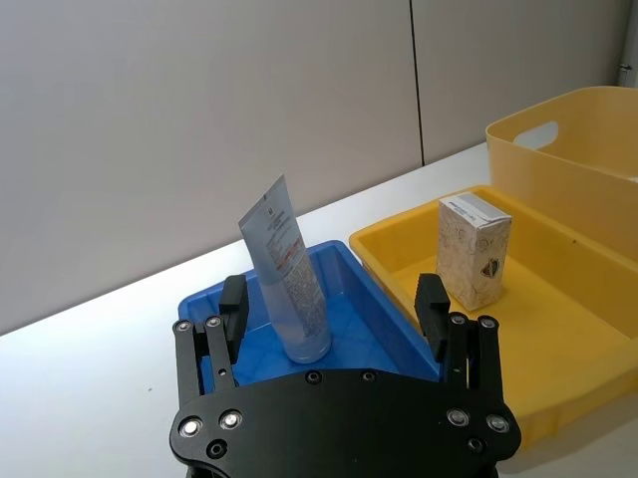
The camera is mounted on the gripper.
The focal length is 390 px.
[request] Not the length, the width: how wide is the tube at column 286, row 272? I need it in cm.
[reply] Something like 4.6 centimetres.
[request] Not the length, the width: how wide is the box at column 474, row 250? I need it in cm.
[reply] Something like 7.0 centimetres.
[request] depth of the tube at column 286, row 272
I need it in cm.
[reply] About 30.9 centimetres.
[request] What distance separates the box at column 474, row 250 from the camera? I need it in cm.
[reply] Maybe 35.0 centimetres.
